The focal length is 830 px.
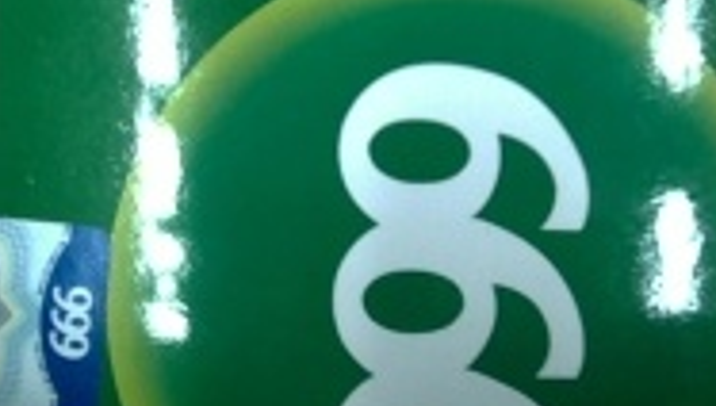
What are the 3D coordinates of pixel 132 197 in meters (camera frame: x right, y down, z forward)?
(-0.019, -0.001, 0.070)

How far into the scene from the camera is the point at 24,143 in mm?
69

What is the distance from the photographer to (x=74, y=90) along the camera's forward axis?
6.9 centimetres

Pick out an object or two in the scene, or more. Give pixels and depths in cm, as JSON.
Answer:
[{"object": "box", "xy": [442, 166], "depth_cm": 7.1}]

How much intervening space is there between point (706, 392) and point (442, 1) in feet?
0.13

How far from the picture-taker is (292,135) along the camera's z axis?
70 millimetres

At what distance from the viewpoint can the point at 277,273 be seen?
0.233 ft

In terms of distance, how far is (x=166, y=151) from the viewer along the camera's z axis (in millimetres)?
70

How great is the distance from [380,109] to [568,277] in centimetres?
2.1

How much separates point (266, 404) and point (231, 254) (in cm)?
1.3

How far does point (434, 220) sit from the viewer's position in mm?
71

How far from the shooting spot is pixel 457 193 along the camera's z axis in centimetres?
7.1

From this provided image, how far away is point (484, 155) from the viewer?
7.1 centimetres

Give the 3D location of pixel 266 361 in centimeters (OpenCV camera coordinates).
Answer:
(-0.8, 1.3, 7.1)
